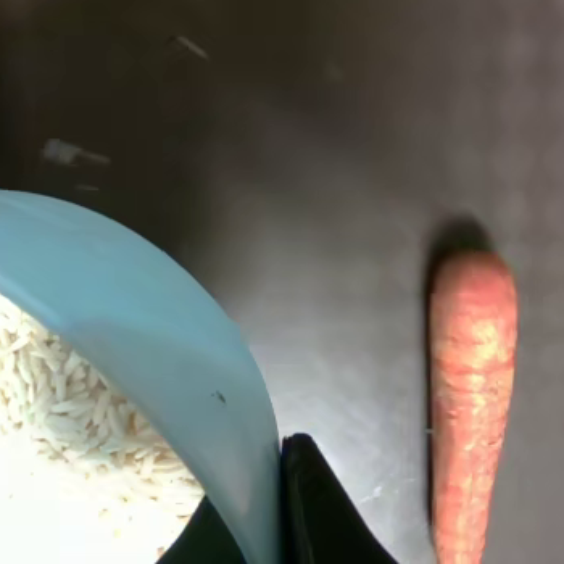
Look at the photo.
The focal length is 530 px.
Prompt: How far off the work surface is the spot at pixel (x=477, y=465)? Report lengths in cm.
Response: About 2.1cm.

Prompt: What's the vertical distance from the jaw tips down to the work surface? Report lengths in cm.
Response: About 8.9cm.

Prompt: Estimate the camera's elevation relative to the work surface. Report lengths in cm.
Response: About 17.7cm.

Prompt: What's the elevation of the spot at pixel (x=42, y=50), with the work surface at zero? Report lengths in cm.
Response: About 0.0cm.

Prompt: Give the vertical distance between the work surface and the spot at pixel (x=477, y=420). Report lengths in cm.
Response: About 2.3cm.

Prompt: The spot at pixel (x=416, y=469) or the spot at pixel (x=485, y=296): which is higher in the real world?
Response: The spot at pixel (x=485, y=296).

